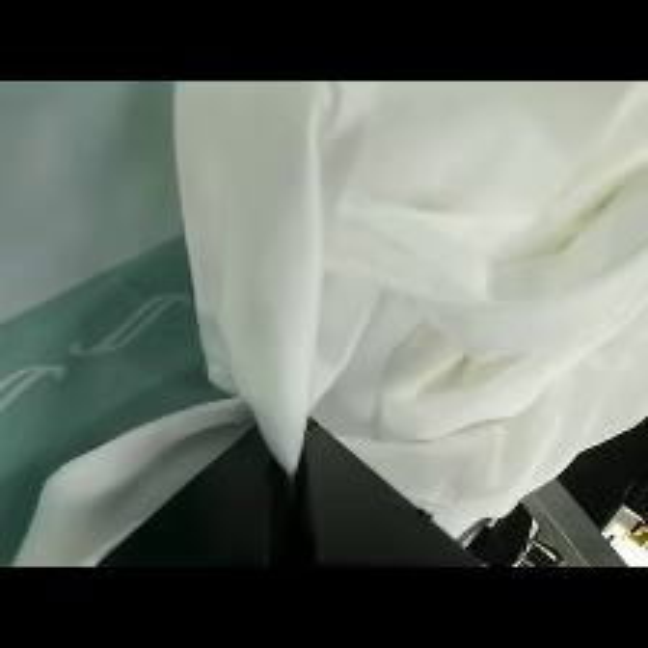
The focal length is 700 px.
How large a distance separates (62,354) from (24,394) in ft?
0.040

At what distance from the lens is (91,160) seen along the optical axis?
0.135 metres

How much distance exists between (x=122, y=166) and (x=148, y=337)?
4.9 centimetres

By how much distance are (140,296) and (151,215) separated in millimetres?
21

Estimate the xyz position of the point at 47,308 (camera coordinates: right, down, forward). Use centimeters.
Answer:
(-5.4, -0.6, 14.9)

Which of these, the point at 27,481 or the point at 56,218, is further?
the point at 27,481

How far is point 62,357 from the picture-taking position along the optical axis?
0.159 meters

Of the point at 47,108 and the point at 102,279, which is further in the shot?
the point at 102,279

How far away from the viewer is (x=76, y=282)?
15.0 centimetres

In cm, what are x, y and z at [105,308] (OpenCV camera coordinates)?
(-4.5, -0.6, 16.0)

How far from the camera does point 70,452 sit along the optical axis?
178mm

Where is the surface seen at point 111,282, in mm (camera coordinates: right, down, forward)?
(-43, -12, 157)

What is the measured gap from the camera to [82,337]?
0.524 feet

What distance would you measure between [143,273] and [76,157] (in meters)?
0.036

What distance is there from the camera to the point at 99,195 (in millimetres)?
141

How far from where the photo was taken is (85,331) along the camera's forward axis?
0.160 metres

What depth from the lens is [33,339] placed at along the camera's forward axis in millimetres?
150

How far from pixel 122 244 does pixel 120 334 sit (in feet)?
0.082

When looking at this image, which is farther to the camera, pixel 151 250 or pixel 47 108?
pixel 151 250

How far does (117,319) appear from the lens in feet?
0.540
